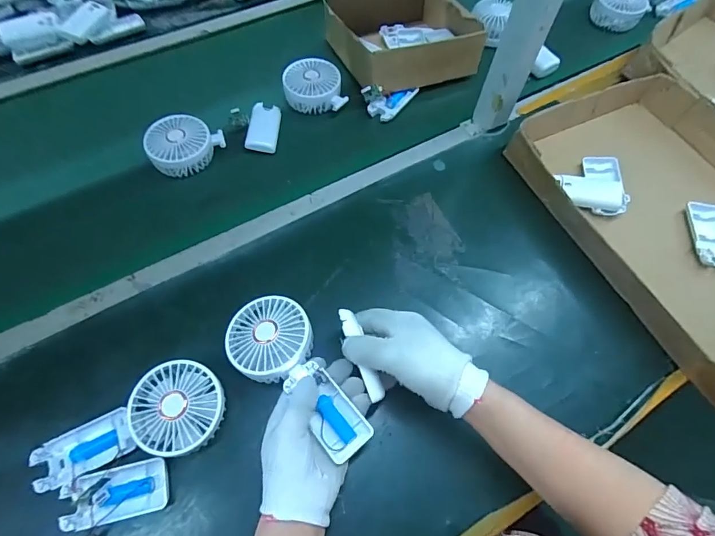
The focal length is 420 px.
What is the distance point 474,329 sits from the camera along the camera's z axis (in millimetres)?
497

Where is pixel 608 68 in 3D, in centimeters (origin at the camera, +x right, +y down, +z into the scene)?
(40.7, -32.5, 69.9)

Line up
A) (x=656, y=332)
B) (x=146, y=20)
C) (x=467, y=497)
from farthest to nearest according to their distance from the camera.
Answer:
(x=146, y=20) → (x=656, y=332) → (x=467, y=497)

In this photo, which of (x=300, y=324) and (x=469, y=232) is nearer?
(x=300, y=324)

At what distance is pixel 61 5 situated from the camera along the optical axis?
66.3 centimetres

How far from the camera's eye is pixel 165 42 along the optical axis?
0.707m

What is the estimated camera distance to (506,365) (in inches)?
18.93

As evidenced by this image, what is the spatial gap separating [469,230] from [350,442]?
31.6cm

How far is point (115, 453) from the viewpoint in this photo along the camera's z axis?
40.2 centimetres

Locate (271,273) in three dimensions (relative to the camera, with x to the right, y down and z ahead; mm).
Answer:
(-106, 7, 509)

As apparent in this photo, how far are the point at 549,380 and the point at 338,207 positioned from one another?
0.323 meters

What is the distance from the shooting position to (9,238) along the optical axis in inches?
21.15

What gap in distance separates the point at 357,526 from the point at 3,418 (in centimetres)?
38.0

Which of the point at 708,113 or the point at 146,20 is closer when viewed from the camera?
the point at 708,113

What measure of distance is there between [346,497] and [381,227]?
12.14 inches

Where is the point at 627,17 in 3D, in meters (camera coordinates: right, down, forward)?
(0.479, -0.447, 0.767)

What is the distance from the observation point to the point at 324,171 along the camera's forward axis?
627 millimetres

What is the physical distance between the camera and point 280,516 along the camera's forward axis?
1.109 feet

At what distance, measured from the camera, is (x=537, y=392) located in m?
0.469

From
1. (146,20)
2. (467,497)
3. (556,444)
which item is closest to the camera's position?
(556,444)

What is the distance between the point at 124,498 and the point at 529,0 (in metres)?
0.676

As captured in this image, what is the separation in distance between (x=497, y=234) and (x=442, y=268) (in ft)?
0.340

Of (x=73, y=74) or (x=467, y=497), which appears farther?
(x=73, y=74)
